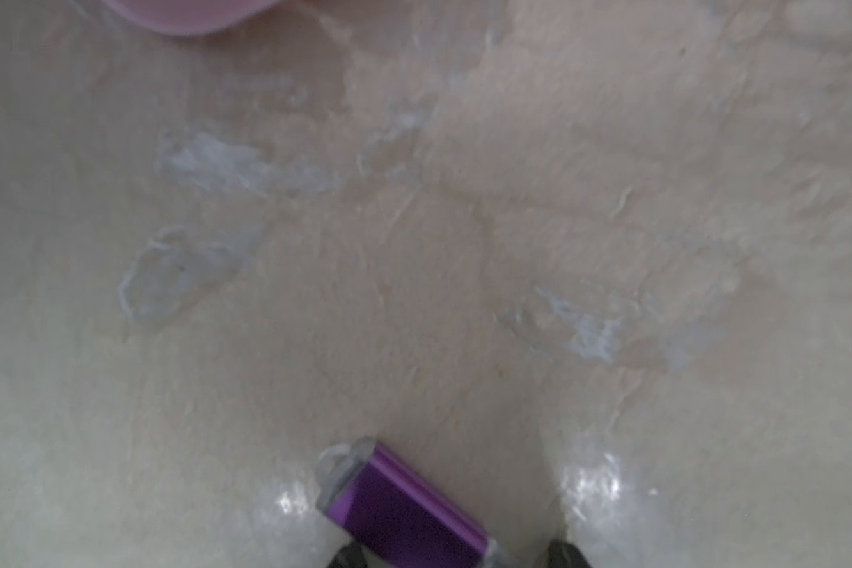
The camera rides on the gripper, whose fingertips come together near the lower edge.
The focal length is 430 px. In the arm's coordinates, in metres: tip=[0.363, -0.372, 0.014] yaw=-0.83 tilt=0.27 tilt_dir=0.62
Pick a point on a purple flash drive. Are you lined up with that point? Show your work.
Purple flash drive: at (375, 499)
Going straight down, the gripper lands at: (464, 565)
Offset right in the image: about -0.017 m
Offset up in the image: about 0.020 m
Image right, in the arm's axes = (cos(yaw), sin(yaw)) = (cos(-0.83), sin(-0.83)) = (0.675, -0.738)
Image up, in the arm's axes = (-sin(yaw), cos(yaw)) = (0.738, 0.675)
Move = offset right * image right + offset up * image up = -0.017 * (0.675, -0.738) + 0.020 * (0.738, 0.675) = (0.003, 0.026) m
Target = tip + move = (0.363, -0.372) + (0.003, 0.026) = (0.366, -0.346) m
Distance to move = sqrt(0.003^2 + 0.026^2) = 0.026 m
Lined up (within 0.02 m)? 0.026 >= 0.02, so no
